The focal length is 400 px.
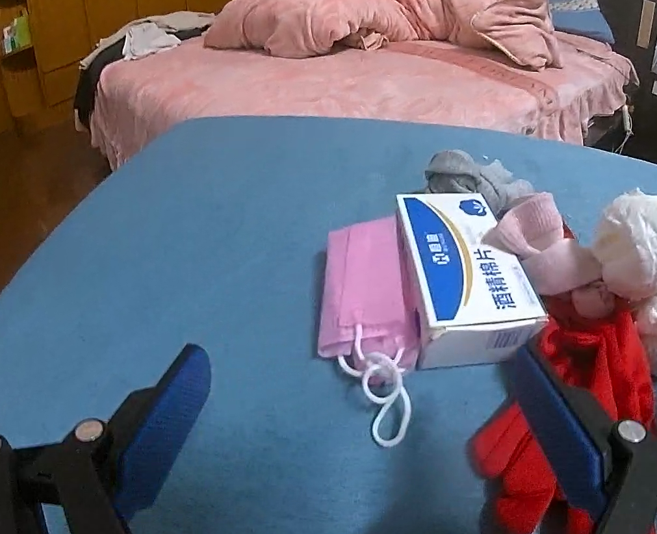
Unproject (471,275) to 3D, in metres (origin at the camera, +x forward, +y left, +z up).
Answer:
(0.176, -0.066, -0.004)

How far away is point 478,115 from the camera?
603mm

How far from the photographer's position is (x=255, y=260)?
9.46 inches

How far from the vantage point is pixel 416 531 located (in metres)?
0.120

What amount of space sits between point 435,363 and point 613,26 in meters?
2.162

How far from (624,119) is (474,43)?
827 millimetres

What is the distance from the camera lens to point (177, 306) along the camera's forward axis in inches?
8.39

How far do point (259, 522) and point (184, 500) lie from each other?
32mm

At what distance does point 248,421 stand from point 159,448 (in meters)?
0.086

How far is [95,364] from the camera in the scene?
0.182 m

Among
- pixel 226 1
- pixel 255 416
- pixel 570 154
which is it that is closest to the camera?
pixel 255 416

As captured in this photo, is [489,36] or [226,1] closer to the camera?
[489,36]

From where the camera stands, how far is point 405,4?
1.003 m

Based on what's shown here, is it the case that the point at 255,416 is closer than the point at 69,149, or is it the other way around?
the point at 255,416

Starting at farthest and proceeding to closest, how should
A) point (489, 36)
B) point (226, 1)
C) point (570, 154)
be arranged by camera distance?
point (226, 1) > point (489, 36) > point (570, 154)

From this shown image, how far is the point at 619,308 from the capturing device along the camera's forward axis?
0.503 feet

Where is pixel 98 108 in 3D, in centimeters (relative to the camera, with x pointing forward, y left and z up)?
(118.7, 84.3, 55.2)

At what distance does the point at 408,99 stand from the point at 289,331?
0.540 m

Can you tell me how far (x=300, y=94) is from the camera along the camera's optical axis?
2.032 feet

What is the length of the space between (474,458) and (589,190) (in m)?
0.270

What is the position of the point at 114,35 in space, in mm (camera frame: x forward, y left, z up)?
(1223, 874, 893)

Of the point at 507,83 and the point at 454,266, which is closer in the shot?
the point at 454,266

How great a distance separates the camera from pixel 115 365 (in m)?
0.182
